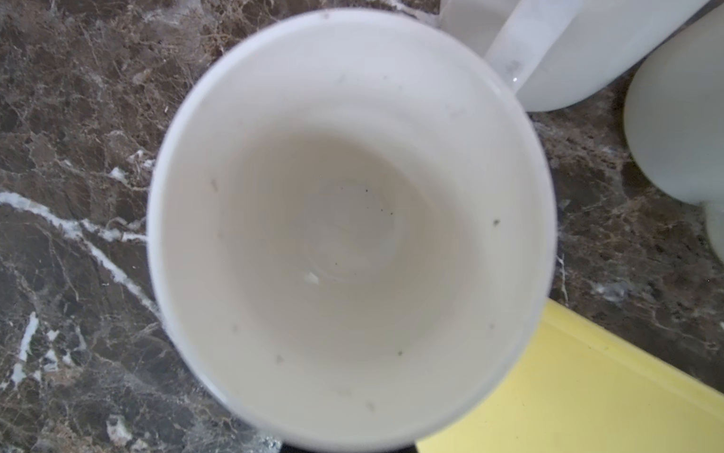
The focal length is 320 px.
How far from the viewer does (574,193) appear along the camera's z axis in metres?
0.170

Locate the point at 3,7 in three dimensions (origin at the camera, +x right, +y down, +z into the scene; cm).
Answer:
(-22.1, -12.6, 18.2)

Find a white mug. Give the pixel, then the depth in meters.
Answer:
(584, 10), 0.099 meters

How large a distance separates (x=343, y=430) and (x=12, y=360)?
0.764 ft

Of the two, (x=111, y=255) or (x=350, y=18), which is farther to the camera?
(x=111, y=255)

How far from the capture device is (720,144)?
0.128 meters

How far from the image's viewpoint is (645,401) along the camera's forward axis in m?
0.163

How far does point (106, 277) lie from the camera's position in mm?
177

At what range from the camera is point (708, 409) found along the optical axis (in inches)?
6.37

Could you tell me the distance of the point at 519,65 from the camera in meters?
0.101

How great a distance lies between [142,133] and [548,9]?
0.662 ft

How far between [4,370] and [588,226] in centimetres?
33.3

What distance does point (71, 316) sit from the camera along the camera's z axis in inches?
6.96

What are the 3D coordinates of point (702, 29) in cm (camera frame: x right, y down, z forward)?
(14.1, -7.7, 13.5)

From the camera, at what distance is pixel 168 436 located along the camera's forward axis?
0.174 meters

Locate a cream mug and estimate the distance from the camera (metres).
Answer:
[721,123], 0.126 metres

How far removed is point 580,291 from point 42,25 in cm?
33.9

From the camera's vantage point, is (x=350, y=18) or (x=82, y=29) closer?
(x=350, y=18)
